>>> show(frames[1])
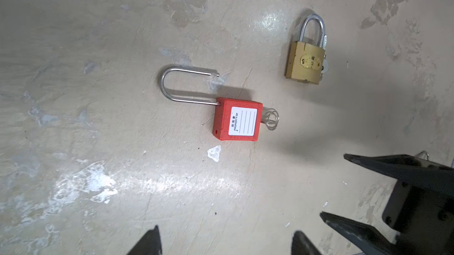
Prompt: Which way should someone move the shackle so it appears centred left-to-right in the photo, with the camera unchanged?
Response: left

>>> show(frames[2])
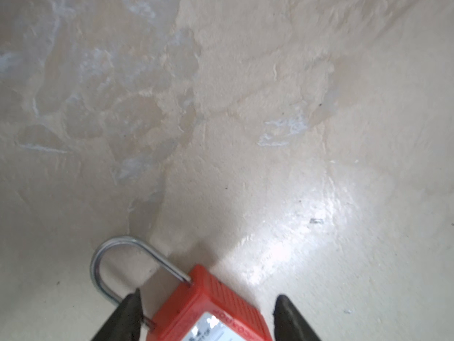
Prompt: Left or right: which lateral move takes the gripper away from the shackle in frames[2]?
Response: right

